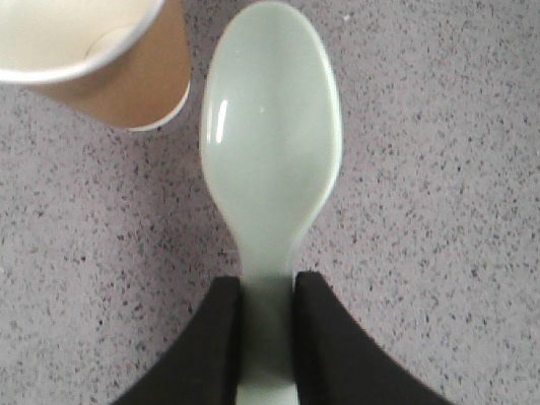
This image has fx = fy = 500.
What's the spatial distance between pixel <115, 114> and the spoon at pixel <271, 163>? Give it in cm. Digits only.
11.5
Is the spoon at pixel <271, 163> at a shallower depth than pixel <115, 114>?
Yes.
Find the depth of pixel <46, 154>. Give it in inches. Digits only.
10.8
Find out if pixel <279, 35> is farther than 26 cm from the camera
No.
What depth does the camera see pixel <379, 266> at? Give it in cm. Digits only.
27.6
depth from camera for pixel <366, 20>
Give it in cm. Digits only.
28.9
